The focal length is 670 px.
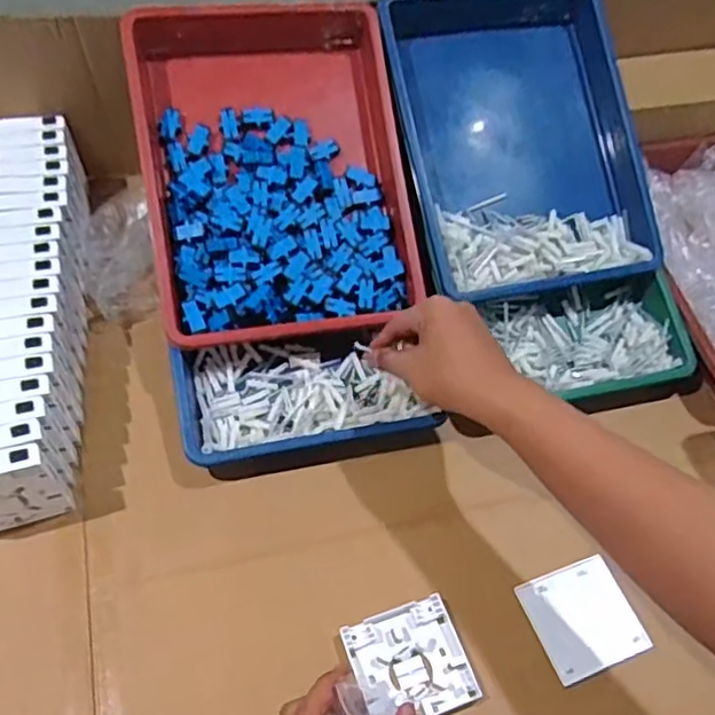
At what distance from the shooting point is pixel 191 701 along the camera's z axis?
1.650 ft

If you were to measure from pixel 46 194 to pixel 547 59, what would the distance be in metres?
0.536

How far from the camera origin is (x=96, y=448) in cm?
61.5

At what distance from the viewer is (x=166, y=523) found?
1.901 feet

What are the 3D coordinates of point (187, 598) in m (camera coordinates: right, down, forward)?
(-0.142, 0.202, 0.549)

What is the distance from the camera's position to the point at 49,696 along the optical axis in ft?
1.594

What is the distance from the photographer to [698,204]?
0.776 meters

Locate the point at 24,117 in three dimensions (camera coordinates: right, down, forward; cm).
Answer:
(-33.5, -23.8, 73.6)

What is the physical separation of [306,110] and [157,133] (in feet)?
0.489

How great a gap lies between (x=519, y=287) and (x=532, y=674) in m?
0.364

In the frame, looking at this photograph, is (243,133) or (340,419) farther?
(243,133)

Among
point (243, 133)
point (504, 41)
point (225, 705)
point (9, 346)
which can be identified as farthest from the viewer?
point (504, 41)

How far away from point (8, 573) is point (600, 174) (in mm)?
685

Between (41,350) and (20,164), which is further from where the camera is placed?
(20,164)

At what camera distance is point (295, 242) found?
654 millimetres

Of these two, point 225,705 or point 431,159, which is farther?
point 431,159

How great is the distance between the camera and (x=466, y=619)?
1.741 feet

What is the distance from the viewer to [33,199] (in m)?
0.674

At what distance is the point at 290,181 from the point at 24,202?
0.249 meters

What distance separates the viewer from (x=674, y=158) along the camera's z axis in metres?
0.815

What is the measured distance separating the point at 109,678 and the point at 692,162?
816mm

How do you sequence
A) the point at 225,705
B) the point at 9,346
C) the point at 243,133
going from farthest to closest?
the point at 243,133 > the point at 9,346 > the point at 225,705

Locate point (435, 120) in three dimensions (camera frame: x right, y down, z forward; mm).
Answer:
(81, -237, 721)
